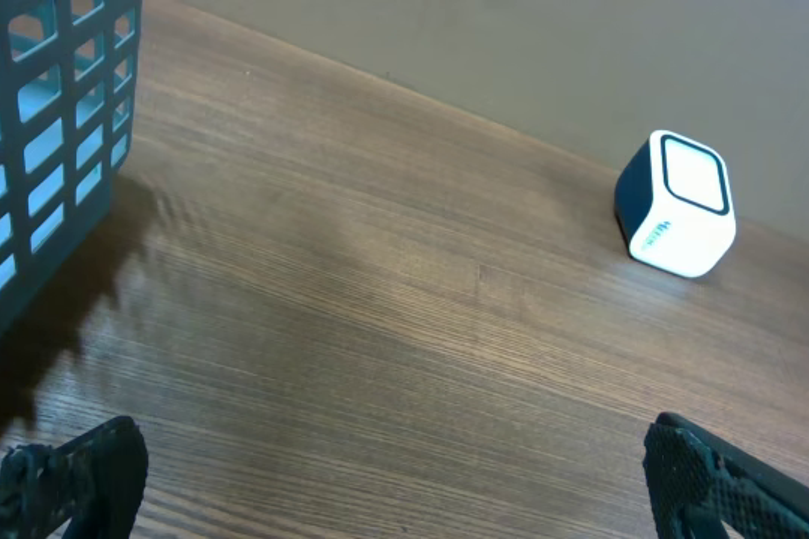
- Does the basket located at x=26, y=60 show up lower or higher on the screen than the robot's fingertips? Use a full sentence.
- In the image, the basket located at x=26, y=60 appears higher than the robot's fingertips.
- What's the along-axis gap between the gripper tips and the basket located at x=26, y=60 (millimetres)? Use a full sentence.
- The gripper's remaining advance to be level with the basket located at x=26, y=60 is 101 millimetres.
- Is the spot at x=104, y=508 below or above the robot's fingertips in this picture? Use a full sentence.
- In the picture, the spot at x=104, y=508 is below the robot's fingertips.
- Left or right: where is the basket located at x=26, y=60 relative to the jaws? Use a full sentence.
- Measured against the claw, the basket located at x=26, y=60 lies left.
